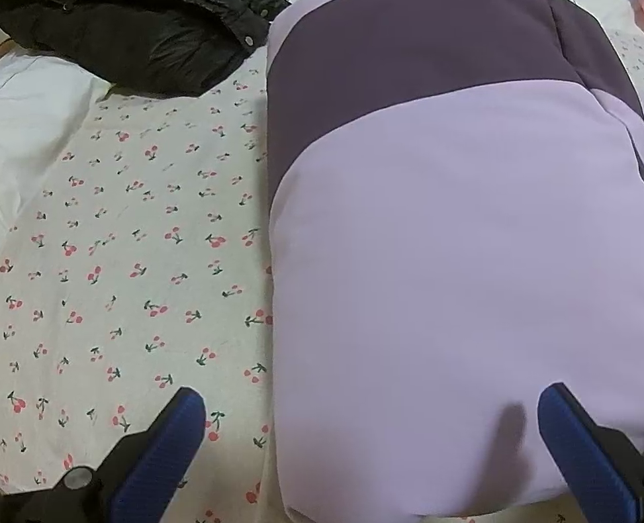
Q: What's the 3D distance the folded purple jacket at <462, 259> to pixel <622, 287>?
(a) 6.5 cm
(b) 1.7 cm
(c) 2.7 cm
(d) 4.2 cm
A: (a)
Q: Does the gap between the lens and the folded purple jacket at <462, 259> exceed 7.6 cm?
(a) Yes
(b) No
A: (a)
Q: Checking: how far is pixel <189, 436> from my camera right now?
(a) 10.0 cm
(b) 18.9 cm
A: (a)
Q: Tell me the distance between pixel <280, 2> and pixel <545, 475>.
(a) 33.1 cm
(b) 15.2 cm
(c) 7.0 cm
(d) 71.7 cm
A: (d)
